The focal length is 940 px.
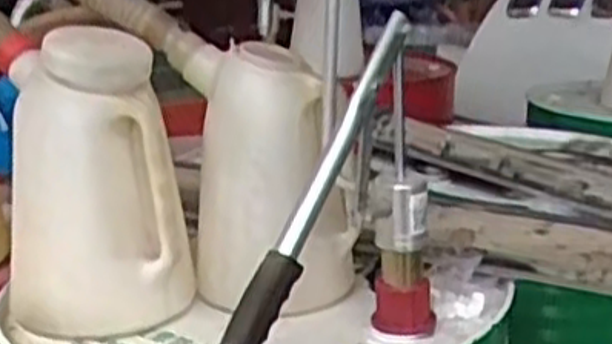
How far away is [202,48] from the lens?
1.04 meters

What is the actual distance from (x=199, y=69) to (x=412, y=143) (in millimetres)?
677

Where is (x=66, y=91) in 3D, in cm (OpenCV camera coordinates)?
(-23.3, -7.8, 93.7)

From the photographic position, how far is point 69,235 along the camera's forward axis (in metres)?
0.96

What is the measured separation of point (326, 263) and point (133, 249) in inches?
7.97

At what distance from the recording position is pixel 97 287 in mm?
972

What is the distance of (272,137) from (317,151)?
3.47 inches

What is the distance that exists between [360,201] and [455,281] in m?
0.20

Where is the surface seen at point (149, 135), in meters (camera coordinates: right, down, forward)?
(-0.157, -0.036, 0.963)

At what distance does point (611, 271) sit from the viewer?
3.399 ft

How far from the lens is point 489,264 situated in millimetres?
1060

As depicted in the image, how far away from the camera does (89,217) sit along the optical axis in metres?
0.96

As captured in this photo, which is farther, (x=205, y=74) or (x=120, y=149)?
(x=205, y=74)

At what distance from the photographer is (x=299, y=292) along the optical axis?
3.263ft

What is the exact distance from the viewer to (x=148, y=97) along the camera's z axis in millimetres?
970

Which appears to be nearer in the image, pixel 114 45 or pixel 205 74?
pixel 114 45

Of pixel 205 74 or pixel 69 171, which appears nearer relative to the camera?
pixel 69 171

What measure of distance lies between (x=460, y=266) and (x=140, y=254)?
349 millimetres

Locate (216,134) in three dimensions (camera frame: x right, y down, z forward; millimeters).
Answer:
(-101, -42, 1067)

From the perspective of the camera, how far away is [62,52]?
36.86 inches

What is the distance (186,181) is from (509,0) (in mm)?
1623
